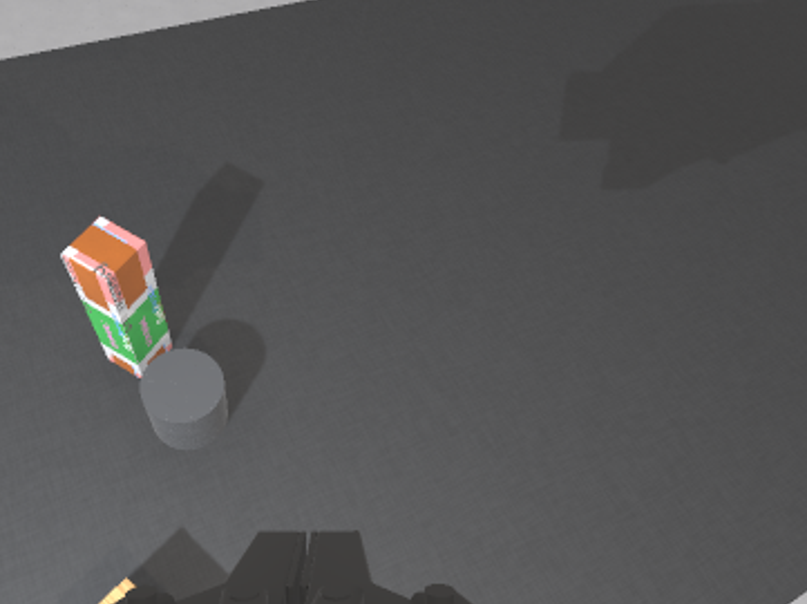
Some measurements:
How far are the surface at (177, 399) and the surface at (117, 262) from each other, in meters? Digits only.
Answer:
0.10
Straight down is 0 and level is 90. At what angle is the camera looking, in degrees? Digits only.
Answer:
35
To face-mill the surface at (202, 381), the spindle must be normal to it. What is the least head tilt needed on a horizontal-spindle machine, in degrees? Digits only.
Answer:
90
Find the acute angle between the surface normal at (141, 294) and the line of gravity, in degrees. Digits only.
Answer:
90
